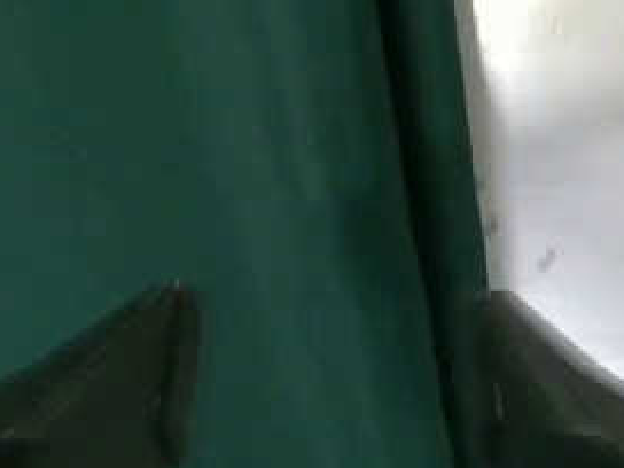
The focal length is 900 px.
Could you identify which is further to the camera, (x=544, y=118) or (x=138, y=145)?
(x=138, y=145)

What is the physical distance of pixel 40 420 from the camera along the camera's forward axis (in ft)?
0.30

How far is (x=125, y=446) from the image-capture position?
4.71 inches

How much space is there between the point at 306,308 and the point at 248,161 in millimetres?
37

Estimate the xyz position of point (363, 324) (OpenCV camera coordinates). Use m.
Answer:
(0.012, 0.020, 0.205)

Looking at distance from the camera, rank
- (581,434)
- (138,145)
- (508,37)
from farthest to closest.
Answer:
(138,145)
(508,37)
(581,434)

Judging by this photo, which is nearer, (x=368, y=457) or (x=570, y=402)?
(x=570, y=402)

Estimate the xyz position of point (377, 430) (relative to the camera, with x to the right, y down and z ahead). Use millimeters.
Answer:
(16, 46, 213)

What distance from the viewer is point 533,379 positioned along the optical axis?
0.10m

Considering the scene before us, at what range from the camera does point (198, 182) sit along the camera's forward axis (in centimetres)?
21.0

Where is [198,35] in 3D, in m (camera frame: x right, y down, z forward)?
(-0.025, -0.043, 0.197)

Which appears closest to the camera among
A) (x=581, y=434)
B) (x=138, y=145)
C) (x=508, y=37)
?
(x=581, y=434)

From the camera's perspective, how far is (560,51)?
0.17 m

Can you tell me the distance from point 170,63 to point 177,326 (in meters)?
0.08

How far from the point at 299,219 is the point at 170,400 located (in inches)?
2.72

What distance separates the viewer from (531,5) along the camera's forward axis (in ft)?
0.57

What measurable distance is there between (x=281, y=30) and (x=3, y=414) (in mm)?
115

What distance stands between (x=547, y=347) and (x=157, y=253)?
5.05 inches

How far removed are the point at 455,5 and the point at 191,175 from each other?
0.07 m

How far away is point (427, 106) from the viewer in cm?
18.2

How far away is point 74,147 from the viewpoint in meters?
0.22

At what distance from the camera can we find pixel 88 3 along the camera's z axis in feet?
0.67

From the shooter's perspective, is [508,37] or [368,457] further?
[368,457]
